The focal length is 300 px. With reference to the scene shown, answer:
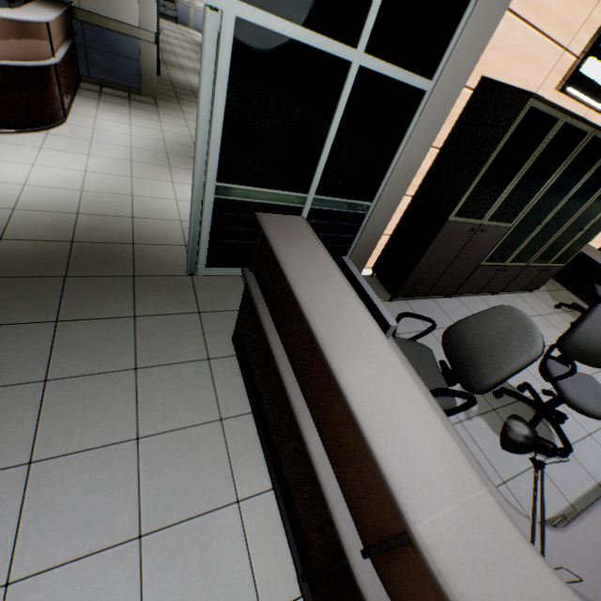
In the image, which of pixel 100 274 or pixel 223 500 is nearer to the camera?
pixel 223 500

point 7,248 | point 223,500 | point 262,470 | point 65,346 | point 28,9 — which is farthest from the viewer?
point 28,9

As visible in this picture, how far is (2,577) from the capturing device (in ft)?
4.24

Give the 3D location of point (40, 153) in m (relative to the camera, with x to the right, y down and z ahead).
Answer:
(-3.22, -1.82, 3.73)

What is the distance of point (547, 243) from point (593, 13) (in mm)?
2365

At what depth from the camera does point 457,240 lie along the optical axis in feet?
10.6

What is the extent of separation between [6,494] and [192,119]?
690cm

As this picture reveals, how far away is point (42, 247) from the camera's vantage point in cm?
266

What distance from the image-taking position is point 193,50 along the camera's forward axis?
43.2 feet

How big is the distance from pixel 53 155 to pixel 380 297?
447 centimetres

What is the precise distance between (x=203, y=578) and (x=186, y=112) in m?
7.82

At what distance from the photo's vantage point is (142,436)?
72.2 inches

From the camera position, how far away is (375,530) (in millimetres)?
1031

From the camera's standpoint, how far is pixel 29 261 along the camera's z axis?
98.9 inches

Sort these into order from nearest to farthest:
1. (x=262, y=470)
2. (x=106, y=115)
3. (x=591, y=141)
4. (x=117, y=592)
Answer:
(x=117, y=592)
(x=262, y=470)
(x=591, y=141)
(x=106, y=115)

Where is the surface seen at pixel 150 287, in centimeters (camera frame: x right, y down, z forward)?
(-135, -11, 270)

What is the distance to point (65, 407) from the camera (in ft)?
5.98

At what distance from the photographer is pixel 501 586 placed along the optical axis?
755 mm

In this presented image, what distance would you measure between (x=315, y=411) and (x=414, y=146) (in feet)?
8.57

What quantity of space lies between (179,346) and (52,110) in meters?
4.34

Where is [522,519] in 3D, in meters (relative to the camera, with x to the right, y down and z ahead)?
(1.00, 0.98, 1.35)

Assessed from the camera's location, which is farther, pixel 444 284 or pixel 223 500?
pixel 444 284

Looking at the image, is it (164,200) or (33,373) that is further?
(164,200)
